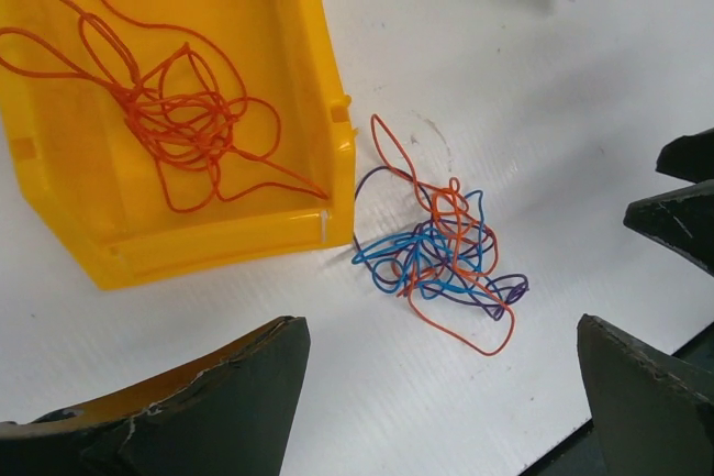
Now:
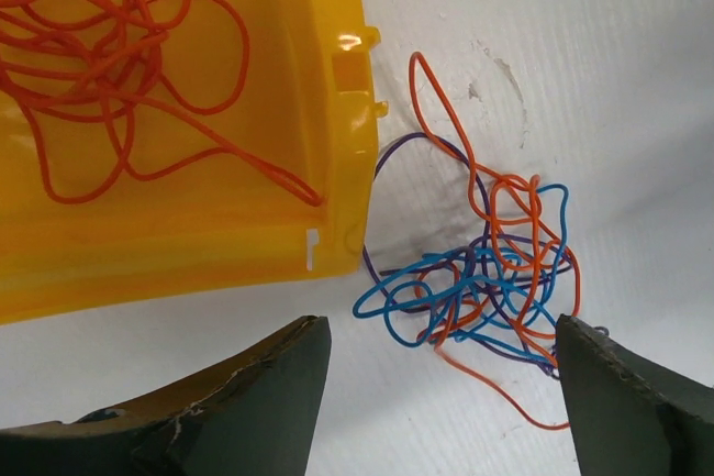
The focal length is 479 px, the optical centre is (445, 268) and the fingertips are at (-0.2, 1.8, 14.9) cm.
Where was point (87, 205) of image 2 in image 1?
[193, 213]
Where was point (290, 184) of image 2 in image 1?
[308, 189]
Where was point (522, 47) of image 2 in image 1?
[440, 111]
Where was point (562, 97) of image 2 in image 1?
[472, 139]
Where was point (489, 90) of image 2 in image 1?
[423, 138]
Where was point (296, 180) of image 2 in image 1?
[311, 187]
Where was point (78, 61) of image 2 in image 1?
[189, 140]
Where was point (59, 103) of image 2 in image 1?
[180, 162]
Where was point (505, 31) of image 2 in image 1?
[428, 103]
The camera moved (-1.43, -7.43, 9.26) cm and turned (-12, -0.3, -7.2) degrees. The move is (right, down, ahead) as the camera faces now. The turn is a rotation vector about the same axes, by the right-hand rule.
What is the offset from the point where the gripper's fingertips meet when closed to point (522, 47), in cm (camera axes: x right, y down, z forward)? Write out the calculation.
Same point in image 1: (440, 111)
Lens distortion: small
Without the rotation = (440, 111) rotated by (12, 0.3, 7.2) degrees = (471, -9)
Shift in y = -9 - 47 = -56 px
Pixels from centre = -9 - 268 = -277 px
Depth = (focal length × move down - pixels from centre × move ahead) / shift = (479 × (-7.43) - (-277) × 9.26) / (-56) = (-3558.97 - (-2565.02)) / (-56) = -993.95 / (-56) = 17.7 cm
Right of the camera = (x - centre x) × depth / focal length = (522 - 445) × 17.7 / 479 = 2.8 cm
Down from the camera = (y - centre y) × depth / focal length = (47 - 268) × 17.7 / 479 = -8.2 cm
Offset = (right, down, depth) - fingertips = (2.8, -8.2, 17.7) - (-0.2, 1.8, 14.9) = (3.0, -10.0, 2.8) cm
If I closed now, would that point be between the fingertips? no
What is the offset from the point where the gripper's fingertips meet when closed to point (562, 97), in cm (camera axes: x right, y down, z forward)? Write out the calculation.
Same point in image 1: (472, 139)
Lens distortion: small
Without the rotation = (472, 139) rotated by (12, 0.3, 7.2) degrees = (501, 29)
Shift in y = 29 - 97 = -68 px
Pixels from centre = 29 - 268 = -239 px
Depth = (focal length × move down - pixels from centre × move ahead) / shift = (479 × (-7.43) - (-239) × 9.26) / (-68) = (-3558.97 - (-2213.14)) / (-68) = -1345.83 / (-68) = 19.8 cm
Right of the camera = (x - centre x) × depth / focal length = (562 - 445) × 19.8 / 479 = 4.8 cm
Down from the camera = (y - centre y) × depth / focal length = (97 - 268) × 19.8 / 479 = -7.1 cm
Offset = (right, down, depth) - fingertips = (4.8, -7.1, 19.8) - (-0.2, 1.8, 14.9) = (5.0, -8.9, 4.9) cm
If I closed now, would that point be between the fingertips? no
